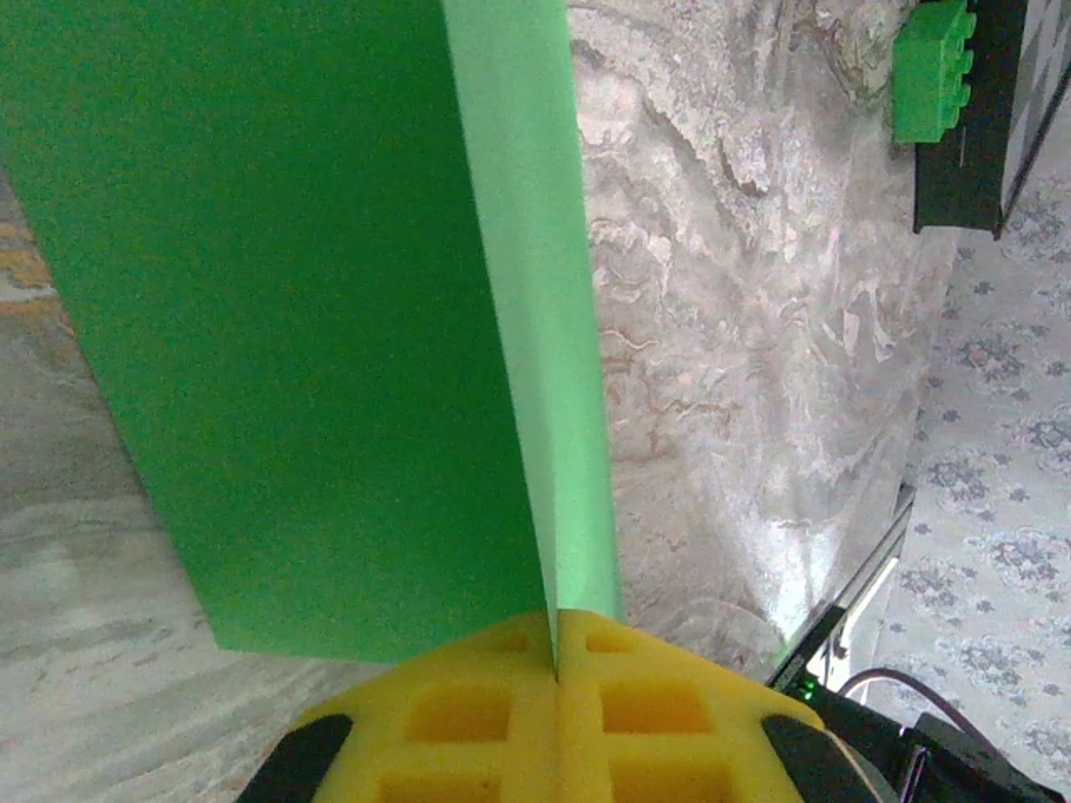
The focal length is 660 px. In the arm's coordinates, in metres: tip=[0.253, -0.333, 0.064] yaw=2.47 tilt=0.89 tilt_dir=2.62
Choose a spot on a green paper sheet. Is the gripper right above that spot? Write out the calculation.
Green paper sheet: at (270, 238)
Where the gripper would land: (350, 535)
Offset right in the image: about -0.023 m
Offset up in the image: about 0.057 m
Image right, in the arm's axes = (cos(yaw), sin(yaw)) = (cos(2.47), sin(2.47)) = (-0.783, 0.622)
Image up, in the arm's axes = (-sin(yaw), cos(yaw)) = (-0.622, -0.783)
Move = offset right * image right + offset up * image up = -0.023 * (-0.783, 0.622) + 0.057 * (-0.622, -0.783) = (-0.017, -0.059) m
Target = tip + move = (0.253, -0.333) + (-0.017, -0.059) = (0.236, -0.392) m
Distance to move = sqrt((-0.017)^2 + (-0.059)^2) = 0.061 m
Lined up (within 0.02 m)? 0.061 >= 0.02, so no
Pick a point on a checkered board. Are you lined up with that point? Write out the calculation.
Checkered board: at (1046, 46)
Where the gripper would land: (350, 535)
Offset right in the image: about 0.381 m
Offset up in the image: about 0.122 m
Image right, in the arm's axes = (cos(yaw), sin(yaw)) = (cos(2.47), sin(2.47)) = (-0.783, 0.622)
Image up, in the arm's axes = (-sin(yaw), cos(yaw)) = (-0.622, -0.783)
Move = offset right * image right + offset up * image up = 0.381 * (-0.783, 0.622) + 0.122 * (-0.622, -0.783) = (-0.374, 0.141) m
Target = tip + move = (0.253, -0.333) + (-0.374, 0.141) = (-0.121, -0.192) m
Distance to move = sqrt((-0.374)^2 + 0.141^2) = 0.400 m
Lined up (within 0.02 m)? 0.400 >= 0.02, so no
